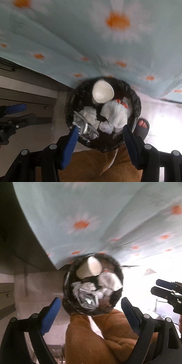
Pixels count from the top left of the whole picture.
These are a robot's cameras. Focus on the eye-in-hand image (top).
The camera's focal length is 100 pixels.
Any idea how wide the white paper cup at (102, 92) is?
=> 7.3 cm
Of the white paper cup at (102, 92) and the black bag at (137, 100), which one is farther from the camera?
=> the white paper cup
